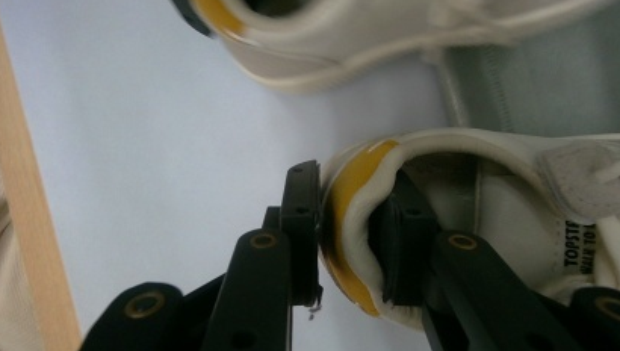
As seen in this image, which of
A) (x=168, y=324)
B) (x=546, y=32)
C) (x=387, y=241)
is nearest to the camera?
(x=168, y=324)

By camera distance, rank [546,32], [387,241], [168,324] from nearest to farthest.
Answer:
[168,324], [387,241], [546,32]

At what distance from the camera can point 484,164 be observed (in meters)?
0.101

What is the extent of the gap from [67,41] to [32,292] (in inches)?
5.89

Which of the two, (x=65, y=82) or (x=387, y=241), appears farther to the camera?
(x=65, y=82)

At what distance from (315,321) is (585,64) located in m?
0.186

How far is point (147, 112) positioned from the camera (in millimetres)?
172

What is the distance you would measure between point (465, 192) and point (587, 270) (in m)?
0.039

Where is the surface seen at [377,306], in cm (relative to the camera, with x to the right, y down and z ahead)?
(1.8, 3.5, 8.7)

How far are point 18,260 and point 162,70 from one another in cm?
18.6

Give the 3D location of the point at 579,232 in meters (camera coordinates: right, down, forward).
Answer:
(0.076, 0.016, 0.092)

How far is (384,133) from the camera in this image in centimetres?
16.7

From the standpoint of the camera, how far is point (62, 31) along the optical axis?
17.3 centimetres

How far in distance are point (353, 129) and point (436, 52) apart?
0.055 meters

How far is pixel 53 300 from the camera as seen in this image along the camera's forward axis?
7.60 inches

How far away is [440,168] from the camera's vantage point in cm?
11.5

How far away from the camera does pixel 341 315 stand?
0.171m

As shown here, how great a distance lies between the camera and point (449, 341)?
66 millimetres

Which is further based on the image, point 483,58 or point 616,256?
point 483,58

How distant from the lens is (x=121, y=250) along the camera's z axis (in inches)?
6.86

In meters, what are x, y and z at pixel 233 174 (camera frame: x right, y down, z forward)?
(-0.040, 0.000, 0.171)

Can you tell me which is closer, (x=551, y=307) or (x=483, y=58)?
(x=551, y=307)

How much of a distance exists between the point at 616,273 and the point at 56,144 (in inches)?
9.43
